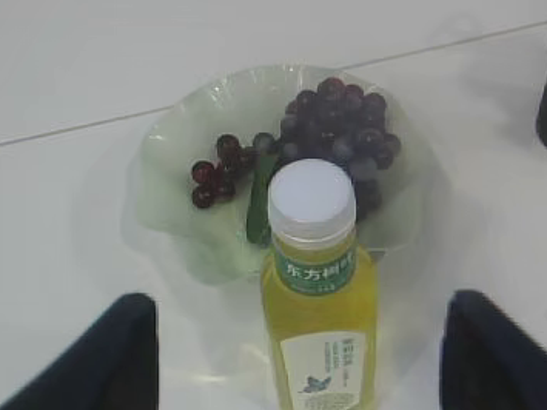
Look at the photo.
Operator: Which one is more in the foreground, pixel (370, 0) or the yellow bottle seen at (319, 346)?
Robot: yellow bottle seen at (319, 346)
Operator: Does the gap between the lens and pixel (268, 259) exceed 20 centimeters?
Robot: Yes.
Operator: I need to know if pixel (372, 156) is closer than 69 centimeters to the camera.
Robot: Yes.
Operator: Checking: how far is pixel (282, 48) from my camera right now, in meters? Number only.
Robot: 0.712
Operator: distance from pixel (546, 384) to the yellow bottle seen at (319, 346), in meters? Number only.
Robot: 0.307
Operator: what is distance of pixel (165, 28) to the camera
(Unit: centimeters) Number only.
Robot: 74.4
